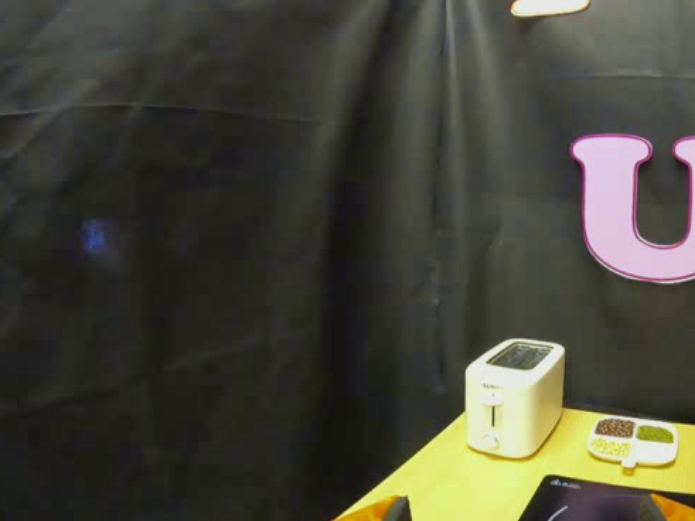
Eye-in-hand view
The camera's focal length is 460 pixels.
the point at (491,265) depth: 855 millimeters
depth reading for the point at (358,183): 866 millimeters
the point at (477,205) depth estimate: 875 millimeters
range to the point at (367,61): 826 millimeters
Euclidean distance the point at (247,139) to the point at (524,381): 586 millimeters
